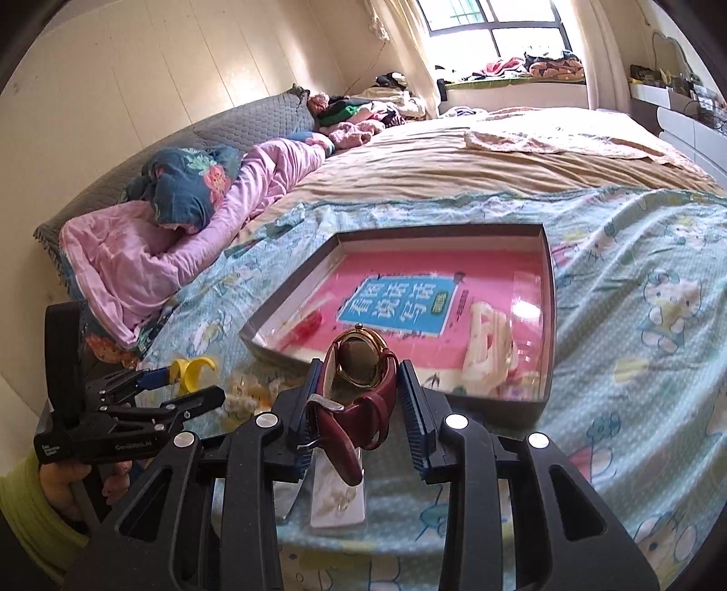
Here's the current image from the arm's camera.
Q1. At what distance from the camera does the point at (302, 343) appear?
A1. Close to 30.6 centimetres.

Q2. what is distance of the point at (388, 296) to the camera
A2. About 31.7 centimetres.

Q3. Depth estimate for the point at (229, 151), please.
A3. Its depth is about 79.1 centimetres.

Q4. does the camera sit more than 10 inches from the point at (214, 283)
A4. yes

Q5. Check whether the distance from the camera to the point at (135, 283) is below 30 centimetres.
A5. no

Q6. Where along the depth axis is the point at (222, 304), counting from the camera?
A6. 46.2 centimetres or so.

